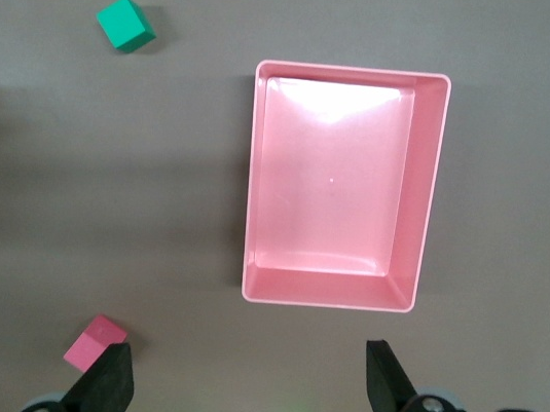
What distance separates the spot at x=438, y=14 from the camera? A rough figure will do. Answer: 0.55 m
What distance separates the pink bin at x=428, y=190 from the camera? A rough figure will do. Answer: 0.53 m
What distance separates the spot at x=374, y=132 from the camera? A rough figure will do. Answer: 0.60 m
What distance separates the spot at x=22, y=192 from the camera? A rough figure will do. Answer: 0.63 m
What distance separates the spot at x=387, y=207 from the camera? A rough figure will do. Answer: 0.62 m
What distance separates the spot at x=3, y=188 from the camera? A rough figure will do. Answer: 0.63 m
